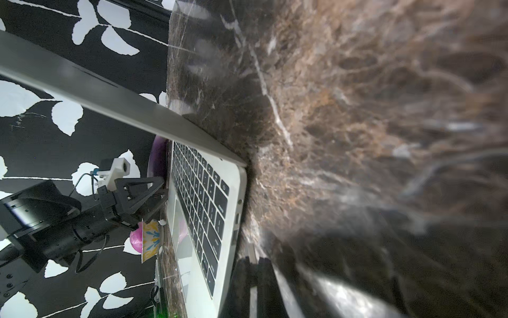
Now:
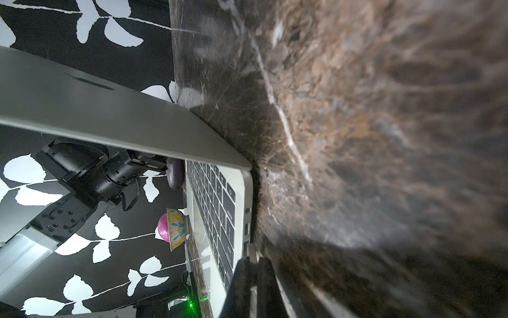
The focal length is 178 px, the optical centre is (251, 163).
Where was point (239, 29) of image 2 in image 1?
[241, 43]
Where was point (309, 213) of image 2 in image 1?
[289, 169]
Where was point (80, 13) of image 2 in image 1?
[79, 18]
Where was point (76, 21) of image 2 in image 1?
[73, 24]
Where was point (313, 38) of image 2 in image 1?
[296, 47]
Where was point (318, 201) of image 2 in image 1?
[296, 157]
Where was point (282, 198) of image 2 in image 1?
[269, 165]
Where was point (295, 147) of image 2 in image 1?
[281, 123]
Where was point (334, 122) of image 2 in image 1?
[308, 99]
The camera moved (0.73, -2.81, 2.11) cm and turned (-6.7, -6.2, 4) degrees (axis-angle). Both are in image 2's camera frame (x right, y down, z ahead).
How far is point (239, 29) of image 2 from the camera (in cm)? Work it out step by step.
Same point in image 1: (241, 43)
Lens distortion: small, but non-square pixels can throw off triangulation
Depth by eye ≈ 11.2 cm
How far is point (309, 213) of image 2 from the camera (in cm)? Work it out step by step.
Same point in image 1: (289, 169)
Lens distortion: small
Corrected for the turn = (289, 169) rotated by (6.7, 6.2, -4) degrees = (309, 145)
Disparity in y = 145 − 213 = -68 px
Pixels from centre = 145 − 163 = -18 px
Depth = (focal length × move down − pixels from centre × move ahead) ÷ disparity = (178 × (-2.81) − (-18) × 2.11) ÷ (-68) = (-500.18 − (-37.98)) ÷ (-68) = -462.2 ÷ (-68) = 6.8 cm
